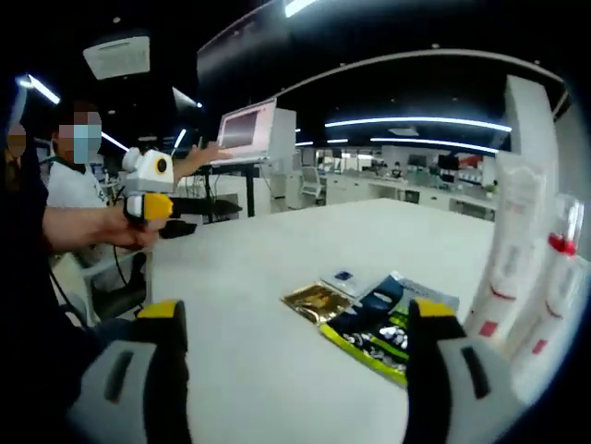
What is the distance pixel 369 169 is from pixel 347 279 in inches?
201.57

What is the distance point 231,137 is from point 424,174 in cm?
501.8

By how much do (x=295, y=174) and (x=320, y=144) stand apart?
2.13 m

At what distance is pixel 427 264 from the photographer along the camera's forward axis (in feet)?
0.97

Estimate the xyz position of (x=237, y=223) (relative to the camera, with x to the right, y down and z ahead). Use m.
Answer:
(-0.160, 0.011, 0.528)

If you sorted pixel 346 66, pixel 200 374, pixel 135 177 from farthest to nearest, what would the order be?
1. pixel 346 66
2. pixel 135 177
3. pixel 200 374

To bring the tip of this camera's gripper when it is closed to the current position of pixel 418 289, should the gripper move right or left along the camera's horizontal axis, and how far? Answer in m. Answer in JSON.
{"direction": "right", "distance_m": 0.162}

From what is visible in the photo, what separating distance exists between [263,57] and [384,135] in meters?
3.91

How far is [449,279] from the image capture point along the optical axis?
0.24 m

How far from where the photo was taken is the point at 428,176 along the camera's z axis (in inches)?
159.07

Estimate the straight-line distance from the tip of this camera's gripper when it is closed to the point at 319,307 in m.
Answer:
0.10

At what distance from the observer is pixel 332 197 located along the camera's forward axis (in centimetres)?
311.1

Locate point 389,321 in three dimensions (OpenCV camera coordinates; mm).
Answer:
(101, 109, 169)

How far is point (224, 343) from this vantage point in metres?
0.15

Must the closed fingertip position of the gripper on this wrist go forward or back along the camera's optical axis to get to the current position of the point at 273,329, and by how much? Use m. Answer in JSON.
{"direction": "forward", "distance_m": 0.047}

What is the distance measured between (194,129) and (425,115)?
15.303 feet

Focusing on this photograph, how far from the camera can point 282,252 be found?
1.191 feet

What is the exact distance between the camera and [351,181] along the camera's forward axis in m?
2.80

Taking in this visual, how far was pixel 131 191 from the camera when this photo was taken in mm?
206

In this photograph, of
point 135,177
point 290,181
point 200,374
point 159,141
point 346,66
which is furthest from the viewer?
point 159,141

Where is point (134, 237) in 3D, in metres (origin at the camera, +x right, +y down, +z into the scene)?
(-0.250, 0.028, 0.224)

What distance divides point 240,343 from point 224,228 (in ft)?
1.19

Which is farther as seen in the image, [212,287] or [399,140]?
[399,140]

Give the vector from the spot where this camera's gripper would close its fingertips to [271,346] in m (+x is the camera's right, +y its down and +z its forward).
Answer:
(-0.034, 0.064, 0.025)

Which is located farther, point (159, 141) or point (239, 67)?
point (159, 141)

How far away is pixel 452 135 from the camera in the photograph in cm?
368.7
